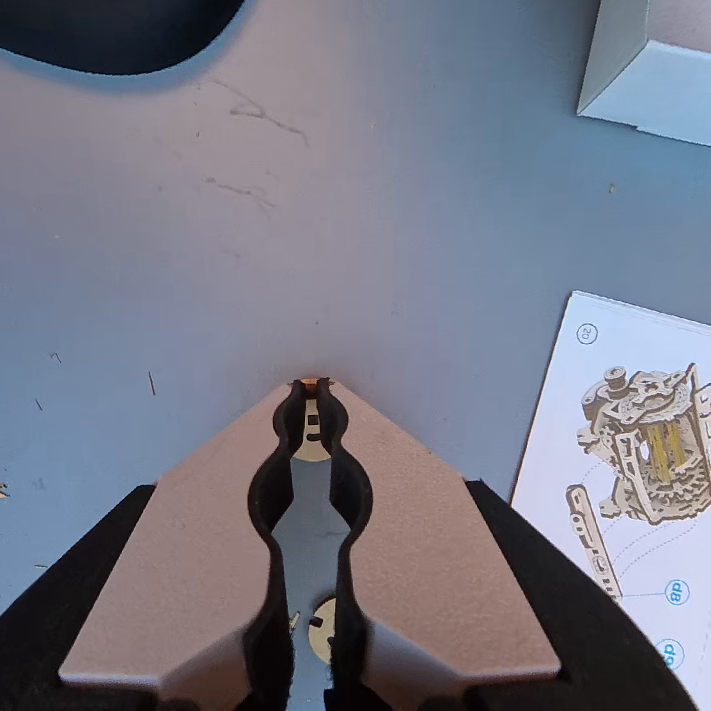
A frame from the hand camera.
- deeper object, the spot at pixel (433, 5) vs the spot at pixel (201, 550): spot at pixel (433, 5)
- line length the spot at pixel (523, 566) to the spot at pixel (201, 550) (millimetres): 50
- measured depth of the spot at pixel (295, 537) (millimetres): 159
